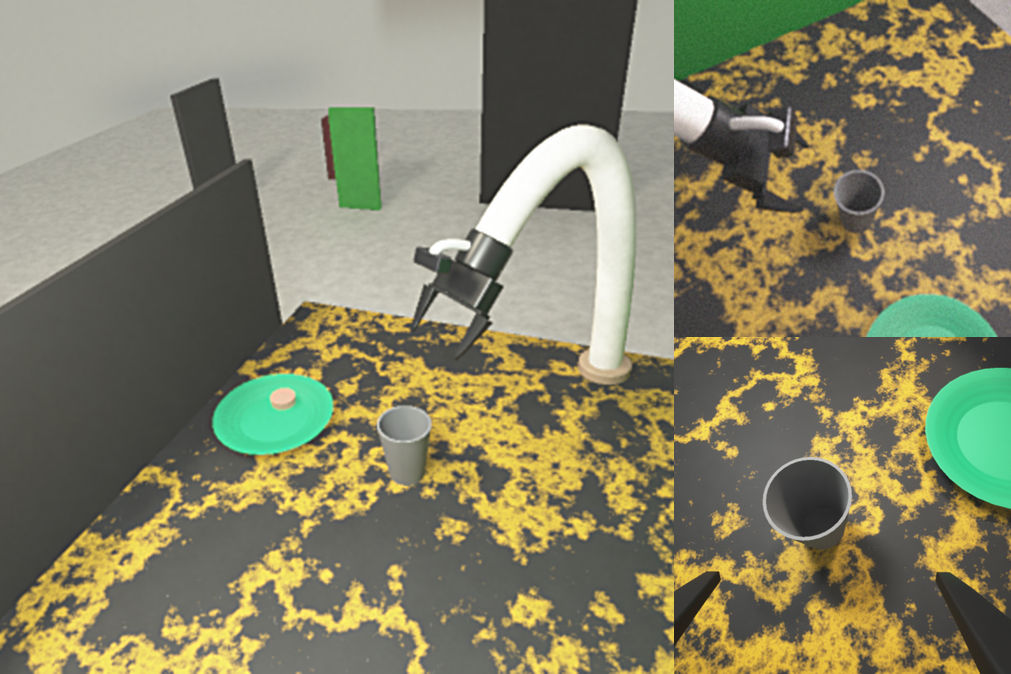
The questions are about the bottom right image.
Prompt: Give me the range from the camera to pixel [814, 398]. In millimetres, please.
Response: 405 mm

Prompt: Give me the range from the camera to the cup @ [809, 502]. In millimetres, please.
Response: 314 mm

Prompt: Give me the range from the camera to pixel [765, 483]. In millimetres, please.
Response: 357 mm

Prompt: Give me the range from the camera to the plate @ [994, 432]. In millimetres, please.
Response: 358 mm

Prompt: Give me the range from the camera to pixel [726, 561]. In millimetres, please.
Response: 322 mm

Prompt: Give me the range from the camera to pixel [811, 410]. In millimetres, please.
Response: 397 mm

